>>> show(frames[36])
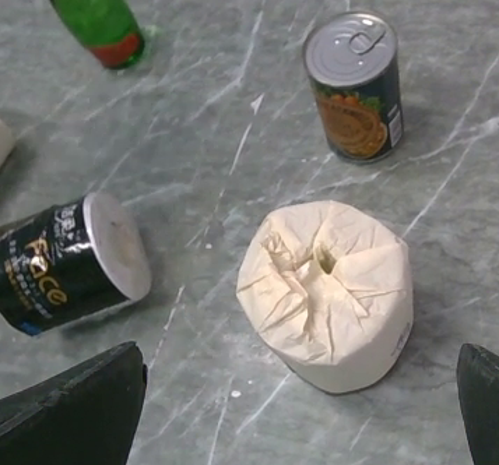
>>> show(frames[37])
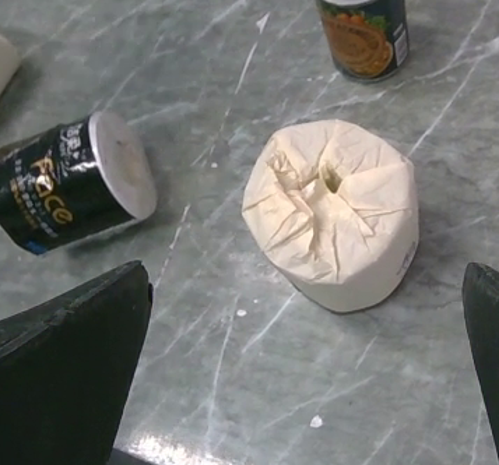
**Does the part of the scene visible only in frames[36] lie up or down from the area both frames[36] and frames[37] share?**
Up.

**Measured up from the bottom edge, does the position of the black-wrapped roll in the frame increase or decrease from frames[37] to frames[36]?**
Decrease.

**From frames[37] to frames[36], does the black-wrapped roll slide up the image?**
No.

